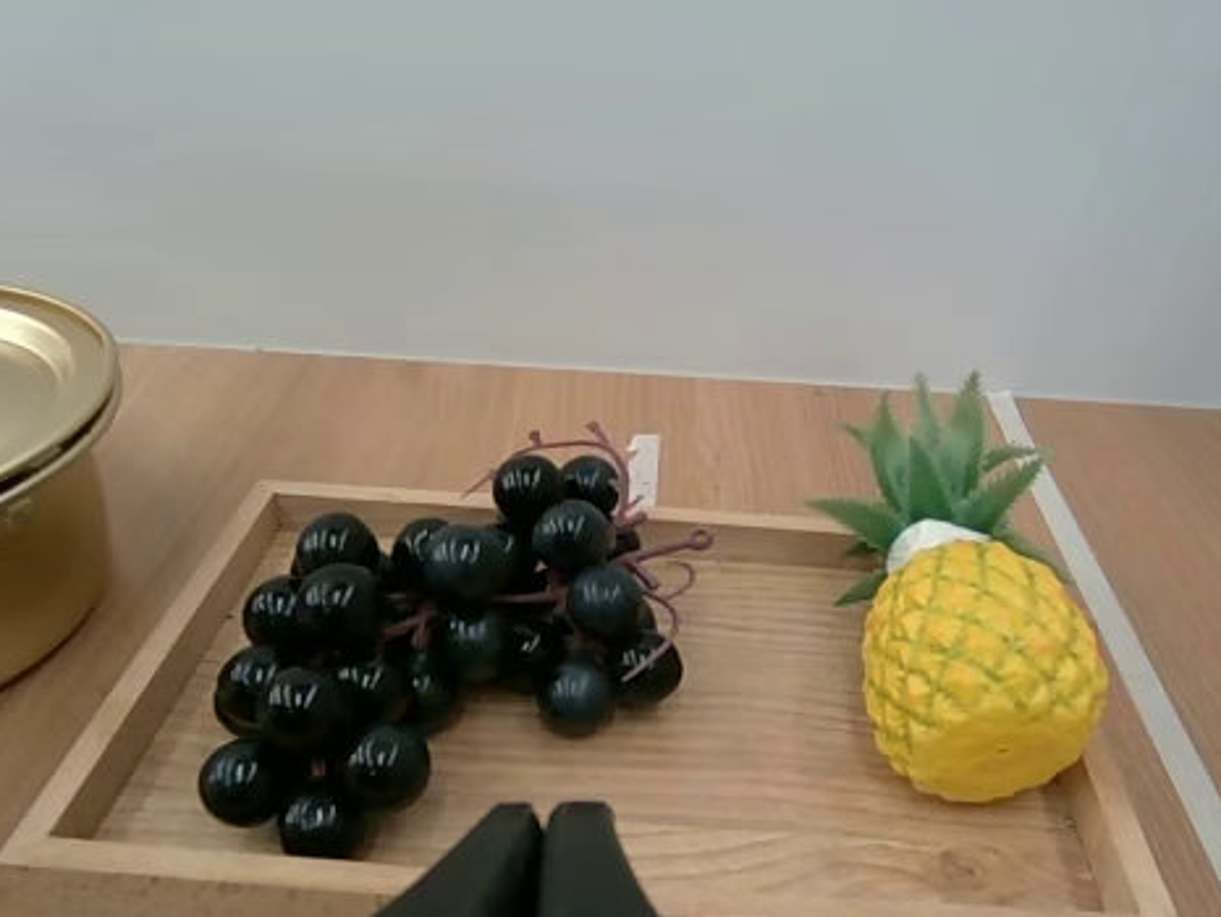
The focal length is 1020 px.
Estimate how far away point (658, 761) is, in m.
0.27
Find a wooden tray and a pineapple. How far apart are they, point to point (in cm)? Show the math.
Wooden tray: at (800, 868), depth ≈ 24.8 cm
Pineapple: at (981, 656), depth ≈ 23.4 cm
Offset in the image plane ≈ 6.6 cm
Depth offset = 24.8 - 23.4 = 1.4 cm
Distance = √(offset in the image plane² + depth offset²) = √(6.6² + 1.4²) = 6.7 cm
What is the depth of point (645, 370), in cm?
47.8
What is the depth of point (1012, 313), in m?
0.46
